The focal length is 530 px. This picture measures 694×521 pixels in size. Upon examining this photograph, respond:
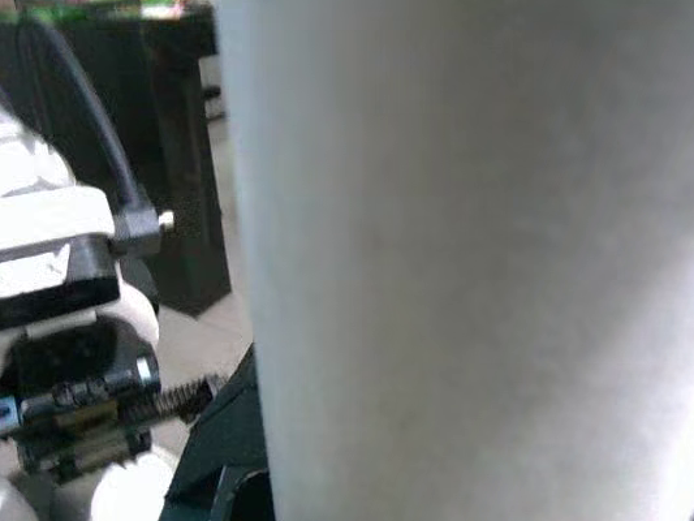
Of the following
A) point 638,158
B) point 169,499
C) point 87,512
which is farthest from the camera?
point 87,512

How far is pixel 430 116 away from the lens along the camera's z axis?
0.133 feet

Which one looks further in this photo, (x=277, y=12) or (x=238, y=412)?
(x=238, y=412)

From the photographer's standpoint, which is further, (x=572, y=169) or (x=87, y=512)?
(x=87, y=512)

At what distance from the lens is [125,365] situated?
0.620ft

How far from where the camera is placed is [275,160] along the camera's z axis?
0.048 m

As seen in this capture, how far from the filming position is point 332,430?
0.175ft

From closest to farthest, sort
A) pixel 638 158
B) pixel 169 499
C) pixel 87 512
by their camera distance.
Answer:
pixel 638 158 → pixel 169 499 → pixel 87 512

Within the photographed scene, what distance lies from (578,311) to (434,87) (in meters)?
0.022

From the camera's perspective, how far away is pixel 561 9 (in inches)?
1.44

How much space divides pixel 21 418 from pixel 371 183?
192 millimetres

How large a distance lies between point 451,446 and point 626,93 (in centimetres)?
3.4

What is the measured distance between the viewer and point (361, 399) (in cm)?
5.0

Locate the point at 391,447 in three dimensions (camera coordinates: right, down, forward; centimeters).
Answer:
(0.4, 1.8, 5.2)

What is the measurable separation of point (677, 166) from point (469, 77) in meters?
0.018

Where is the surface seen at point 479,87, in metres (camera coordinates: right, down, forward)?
(0.010, -0.013, 0.039)

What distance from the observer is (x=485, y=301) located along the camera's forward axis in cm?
4.4

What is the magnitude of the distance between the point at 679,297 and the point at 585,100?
19 mm

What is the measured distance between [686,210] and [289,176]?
0.109ft

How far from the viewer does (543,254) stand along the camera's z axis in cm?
4.2

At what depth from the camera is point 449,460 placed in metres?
0.051

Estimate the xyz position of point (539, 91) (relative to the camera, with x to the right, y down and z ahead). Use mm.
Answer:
(15, -13, 39)

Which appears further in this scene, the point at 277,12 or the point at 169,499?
the point at 169,499
